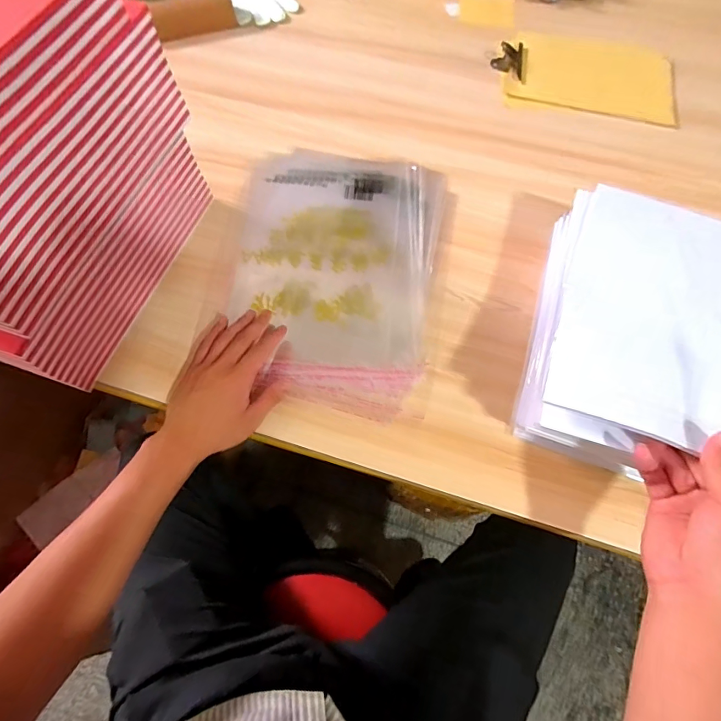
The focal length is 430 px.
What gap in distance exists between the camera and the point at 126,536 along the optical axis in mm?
361

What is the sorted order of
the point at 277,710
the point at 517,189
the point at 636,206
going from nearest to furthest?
the point at 277,710
the point at 636,206
the point at 517,189

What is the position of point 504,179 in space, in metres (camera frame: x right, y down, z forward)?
(0.217, -0.274, 0.644)

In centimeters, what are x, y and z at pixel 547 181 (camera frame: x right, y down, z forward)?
(28.9, -27.6, 65.7)

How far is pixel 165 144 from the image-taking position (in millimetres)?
451

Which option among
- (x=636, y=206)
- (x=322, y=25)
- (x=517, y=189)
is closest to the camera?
(x=636, y=206)

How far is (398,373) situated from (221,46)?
1.935 feet

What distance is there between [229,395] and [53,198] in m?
0.217

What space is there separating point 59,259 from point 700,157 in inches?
32.97

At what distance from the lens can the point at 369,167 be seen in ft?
1.970

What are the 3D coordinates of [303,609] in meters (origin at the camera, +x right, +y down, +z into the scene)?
(-0.079, 0.340, 0.583)

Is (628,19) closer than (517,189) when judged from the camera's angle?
No

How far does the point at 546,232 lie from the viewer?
21.80 inches

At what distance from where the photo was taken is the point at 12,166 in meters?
0.308

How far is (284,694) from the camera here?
0.361 meters

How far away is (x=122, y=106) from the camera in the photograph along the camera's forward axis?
0.391 meters

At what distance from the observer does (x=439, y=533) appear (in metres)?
1.120

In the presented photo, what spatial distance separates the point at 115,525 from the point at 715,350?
561 millimetres

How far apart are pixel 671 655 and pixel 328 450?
0.305 metres

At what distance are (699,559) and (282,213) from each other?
21.08 inches

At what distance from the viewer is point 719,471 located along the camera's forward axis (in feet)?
1.015

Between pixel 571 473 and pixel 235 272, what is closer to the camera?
pixel 571 473
